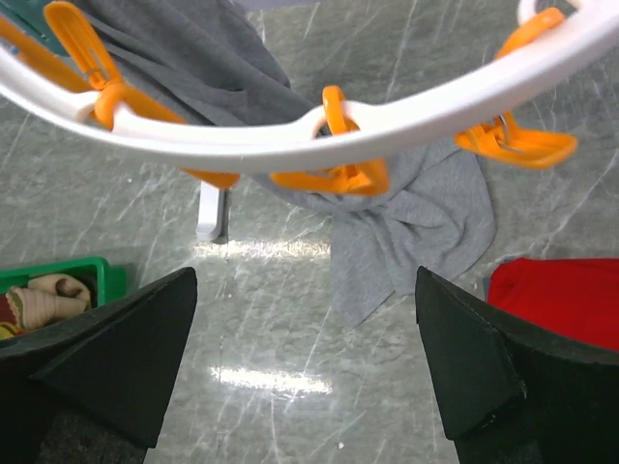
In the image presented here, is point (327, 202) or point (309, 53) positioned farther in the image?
point (309, 53)

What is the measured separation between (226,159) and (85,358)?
5.3 centimetres

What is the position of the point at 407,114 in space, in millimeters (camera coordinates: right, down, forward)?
(20, -25, 82)

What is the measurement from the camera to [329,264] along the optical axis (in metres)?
0.52

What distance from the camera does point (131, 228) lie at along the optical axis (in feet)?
1.96

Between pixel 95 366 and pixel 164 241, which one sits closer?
pixel 95 366

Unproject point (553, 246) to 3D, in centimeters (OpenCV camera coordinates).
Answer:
(28.9, 2.1, 46.0)

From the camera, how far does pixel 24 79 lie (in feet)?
0.35

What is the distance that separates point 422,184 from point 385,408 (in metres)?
0.29

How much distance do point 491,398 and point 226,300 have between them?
0.50 metres

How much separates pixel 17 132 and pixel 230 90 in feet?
1.81

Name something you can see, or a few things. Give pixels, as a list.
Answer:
- hanger [243,147]

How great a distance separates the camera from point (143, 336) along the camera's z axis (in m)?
0.10

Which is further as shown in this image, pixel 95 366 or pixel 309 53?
pixel 309 53

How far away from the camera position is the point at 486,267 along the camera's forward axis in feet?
1.55

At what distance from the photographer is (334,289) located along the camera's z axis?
1.638ft

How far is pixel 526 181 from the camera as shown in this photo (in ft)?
1.56

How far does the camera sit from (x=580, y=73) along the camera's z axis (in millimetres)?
480
